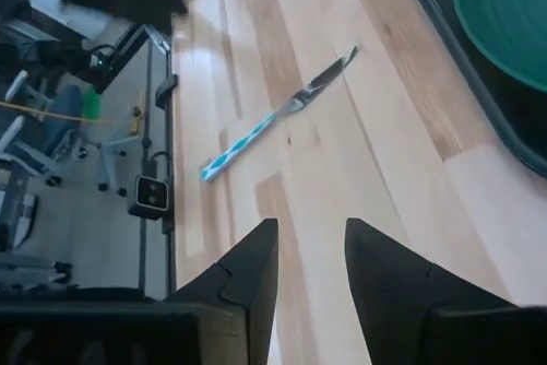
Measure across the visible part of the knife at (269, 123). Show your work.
Real span ~ 22.3 cm
Endpoints: (201, 179), (353, 57)
Span in the image = sqrt((353 - 201)**2 + (179 - 57)**2) = 195 px
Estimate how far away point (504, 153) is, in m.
0.225
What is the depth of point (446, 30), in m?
0.257
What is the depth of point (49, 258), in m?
3.069
